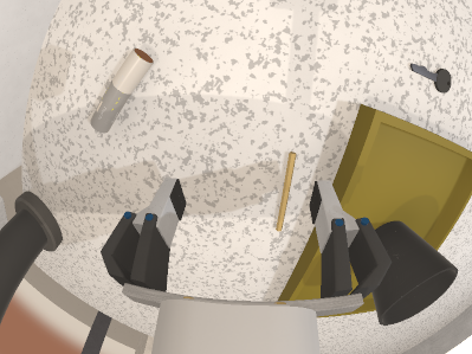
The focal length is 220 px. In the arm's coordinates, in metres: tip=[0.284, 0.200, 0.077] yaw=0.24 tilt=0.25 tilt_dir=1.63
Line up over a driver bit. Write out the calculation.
Driver bit: pixel (285, 190)
Spot straight below the gripper: (246, 173)
Offset right in the image ≈ 0.030 m
Offset up in the image ≈ -0.012 m
Image right, in the arm's axes = (cos(yaw), sin(yaw)) = (cos(0.24), sin(0.24)) = (0.971, 0.238)
Image up, in the arm's axes = (-sin(yaw), cos(yaw)) = (-0.238, 0.971)
Move = offset right × image right + offset up × image up = 0.030 × (0.971, 0.238) + (-0.012) × (-0.238, 0.971) = (0.032, -0.005) m
New position = tip + move = (0.284, 0.200) + (0.032, -0.005) = (0.316, 0.195) m
Distance to move = √(0.032² + (-0.005)²) = 0.032 m
Lined up already (within 0.02 m)? 0.032 ≥ 0.02, so no
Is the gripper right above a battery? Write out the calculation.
Battery: pixel (121, 89)
Spot straight below the gripper: (246, 173)
Offset right in the image ≈ -0.085 m
Offset up in the image ≈ 0.070 m
Image right, in the arm's axes = (cos(yaw), sin(yaw)) = (cos(0.24), sin(0.24)) = (0.971, 0.238)
Image up, in the arm's axes = (-sin(yaw), cos(yaw)) = (-0.238, 0.971)
Move = offset right × image right + offset up × image up = -0.085 × (0.971, 0.238) + 0.070 × (-0.238, 0.971) = (-0.099, 0.048) m
New position = tip + move = (0.284, 0.200) + (-0.099, 0.048) = (0.185, 0.248) m
Distance to move = √((-0.099)² + 0.048²) = 0.110 m
Lined up (within 0.02 m)? 0.110 ≥ 0.02, so no
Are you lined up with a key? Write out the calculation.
Key: pixel (438, 77)
Spot straight below the gripper: (246, 173)
Offset right in the image ≈ 0.160 m
Offset up in the image ≈ 0.091 m
Image right, in the arm's axes = (cos(yaw), sin(yaw)) = (cos(0.24), sin(0.24)) = (0.971, 0.238)
Image up, in the arm's axes = (-sin(yaw), cos(yaw)) = (-0.238, 0.971)
Move = offset right × image right + offset up × image up = 0.160 × (0.971, 0.238) + 0.091 × (-0.238, 0.971) = (0.134, 0.126) m
New position = tip + move = (0.284, 0.200) + (0.134, 0.126) = (0.418, 0.326) m
Distance to move = √(0.134² + 0.126²) = 0.184 m
Lined up (within 0.02 m)? 0.184 ≥ 0.02, so no
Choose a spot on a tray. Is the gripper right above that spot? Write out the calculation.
Tray: pixel (393, 190)
Spot straight below the gripper: (246, 173)
Offset right in the image ≈ 0.133 m
Offset up in the image ≈ -0.018 m
Image right, in the arm's axes = (cos(yaw), sin(yaw)) = (cos(0.24), sin(0.24)) = (0.971, 0.238)
Image up, in the arm's axes = (-sin(yaw), cos(yaw)) = (-0.238, 0.971)
Move = offset right × image right + offset up × image up = 0.133 × (0.971, 0.238) + (-0.018) × (-0.238, 0.971) = (0.133, 0.014) m
New position = tip + move = (0.284, 0.200) + (0.133, 0.014) = (0.417, 0.214) m
Distance to move = √(0.133² + 0.014²) = 0.134 m
Lined up (within 0.02 m)? 0.134 ≥ 0.02, so no
